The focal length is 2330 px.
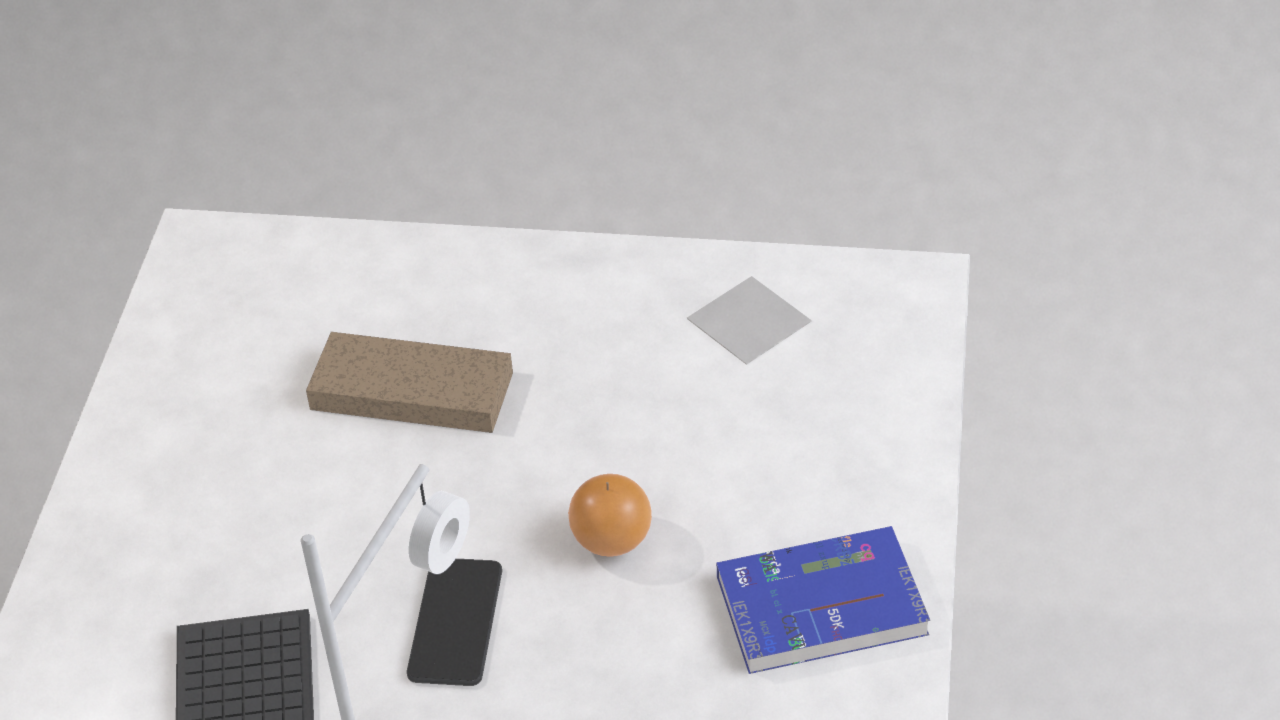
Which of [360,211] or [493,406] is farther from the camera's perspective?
[360,211]

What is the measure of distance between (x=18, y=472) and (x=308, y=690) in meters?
1.64

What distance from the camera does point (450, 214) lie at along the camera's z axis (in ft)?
13.47

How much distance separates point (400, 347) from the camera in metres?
2.53

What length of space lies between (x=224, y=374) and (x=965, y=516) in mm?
1410

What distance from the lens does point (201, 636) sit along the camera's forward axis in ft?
7.48

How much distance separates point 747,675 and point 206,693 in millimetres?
518

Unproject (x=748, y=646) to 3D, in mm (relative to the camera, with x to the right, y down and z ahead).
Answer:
(104, 275, 2233)

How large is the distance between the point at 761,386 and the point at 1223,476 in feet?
4.43

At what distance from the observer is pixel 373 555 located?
1855mm

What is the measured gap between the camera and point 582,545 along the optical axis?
91.61 inches

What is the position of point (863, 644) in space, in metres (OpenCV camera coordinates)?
(0.216, 0.275, 2.251)

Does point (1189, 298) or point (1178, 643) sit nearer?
point (1178, 643)

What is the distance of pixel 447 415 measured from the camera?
246.9 centimetres

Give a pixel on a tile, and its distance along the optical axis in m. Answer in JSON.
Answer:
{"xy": [749, 320], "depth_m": 2.575}

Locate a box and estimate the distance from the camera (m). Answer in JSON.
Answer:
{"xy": [410, 382], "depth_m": 2.488}

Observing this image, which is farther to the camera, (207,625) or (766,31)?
(766,31)

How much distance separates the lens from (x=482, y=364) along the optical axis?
2.50m

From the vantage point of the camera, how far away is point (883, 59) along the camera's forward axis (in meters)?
4.36
